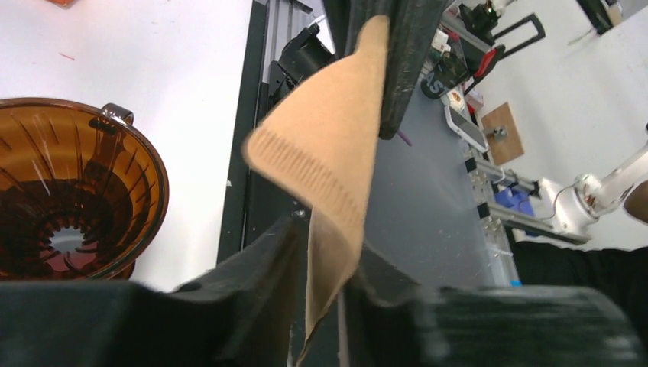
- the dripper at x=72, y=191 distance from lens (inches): 8
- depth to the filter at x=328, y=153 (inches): 3
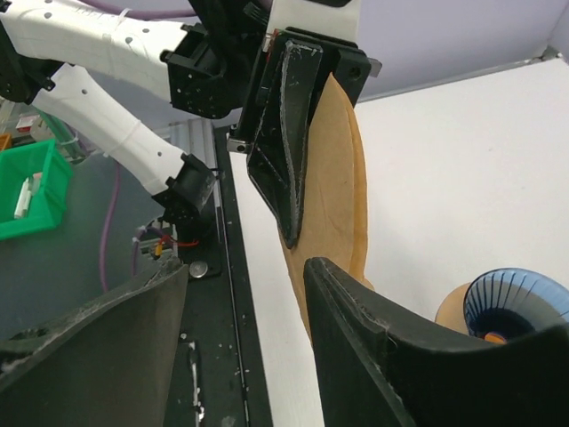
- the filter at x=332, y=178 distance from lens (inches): 8
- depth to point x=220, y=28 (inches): 12
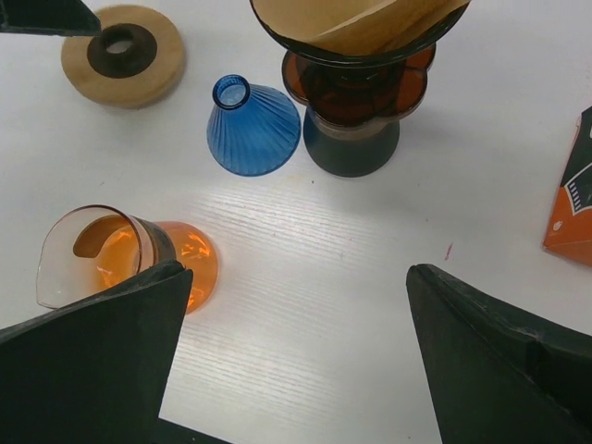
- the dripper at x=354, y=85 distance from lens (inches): 9
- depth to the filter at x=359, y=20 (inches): 6
